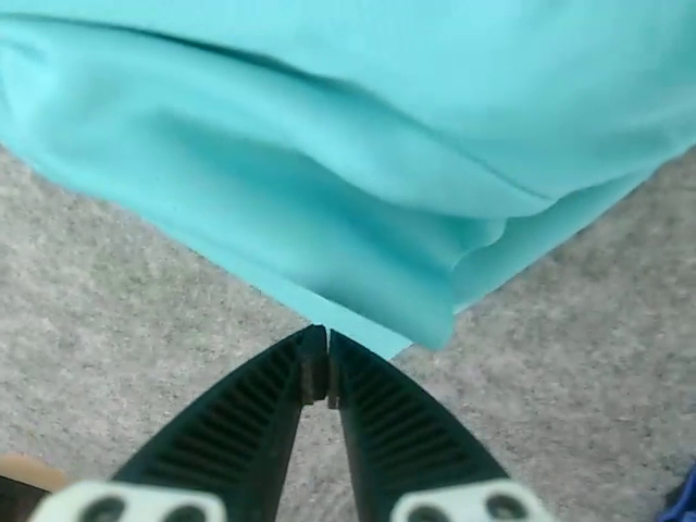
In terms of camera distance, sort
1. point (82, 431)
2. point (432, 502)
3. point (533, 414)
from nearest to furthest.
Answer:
1. point (432, 502)
2. point (533, 414)
3. point (82, 431)

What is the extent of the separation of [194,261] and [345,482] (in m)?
0.113

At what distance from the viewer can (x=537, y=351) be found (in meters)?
0.148

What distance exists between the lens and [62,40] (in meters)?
0.097

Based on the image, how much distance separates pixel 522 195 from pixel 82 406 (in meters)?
0.175

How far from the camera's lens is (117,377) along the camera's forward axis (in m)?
0.174

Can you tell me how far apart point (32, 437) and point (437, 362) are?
0.564 feet

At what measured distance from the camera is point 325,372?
0.124 metres

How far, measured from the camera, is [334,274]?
110mm

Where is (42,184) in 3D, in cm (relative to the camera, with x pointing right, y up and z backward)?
(-8.5, 2.1, -13.3)

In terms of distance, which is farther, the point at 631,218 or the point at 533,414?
the point at 533,414

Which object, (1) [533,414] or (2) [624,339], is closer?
(2) [624,339]

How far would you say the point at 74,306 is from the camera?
0.157 meters

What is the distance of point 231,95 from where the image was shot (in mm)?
99

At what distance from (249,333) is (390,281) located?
62mm

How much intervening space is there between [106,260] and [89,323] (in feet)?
0.095

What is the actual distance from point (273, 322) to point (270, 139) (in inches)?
2.61

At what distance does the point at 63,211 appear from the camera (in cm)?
13.7

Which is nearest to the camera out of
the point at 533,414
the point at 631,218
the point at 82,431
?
the point at 631,218

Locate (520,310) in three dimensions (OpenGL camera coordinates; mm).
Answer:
(46, -14, -140)

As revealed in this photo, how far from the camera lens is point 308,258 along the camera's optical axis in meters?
0.108

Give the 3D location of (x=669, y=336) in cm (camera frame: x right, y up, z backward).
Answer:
(8.8, -2.1, -13.9)
